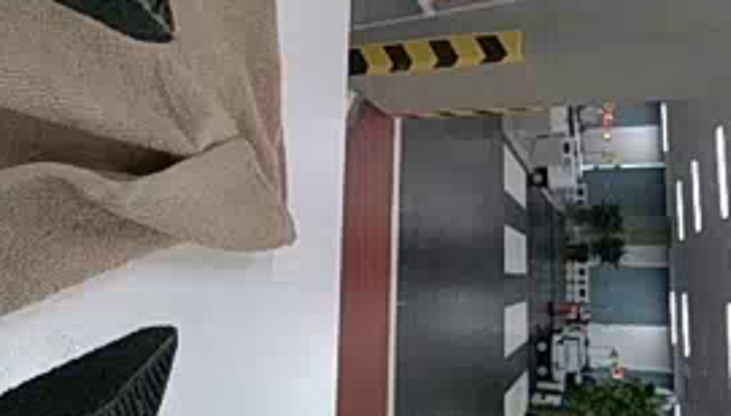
Distance (the spot at [613, 244], the spot at [397, 136]) (feet): 33.5
the spot at [279, 176] distance from viewpoint (feet): 1.6
the spot at [570, 347] depth from viewpoint (feet): 30.4
the spot at [659, 71] camera distance (feet): 7.5
further back: the spot at [408, 230] or the spot at [492, 403]: spot at [492, 403]
depth to the spot at [613, 244] (feet): 39.8
